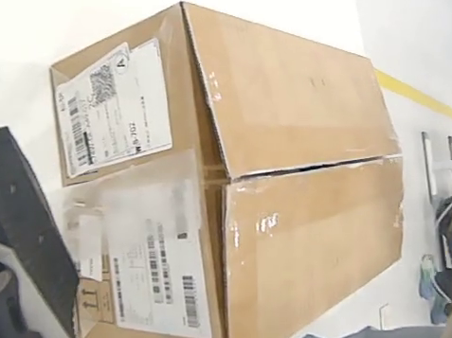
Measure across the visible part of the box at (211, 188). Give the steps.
Real span ~ 32.6 cm
Opposite edges: (67, 202), (400, 170)
Span in pixels = sqrt((400 - 67)**2 + (202 - 170)**2) = 335 px
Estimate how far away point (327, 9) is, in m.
0.828
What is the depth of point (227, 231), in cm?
27.0
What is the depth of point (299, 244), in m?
0.329
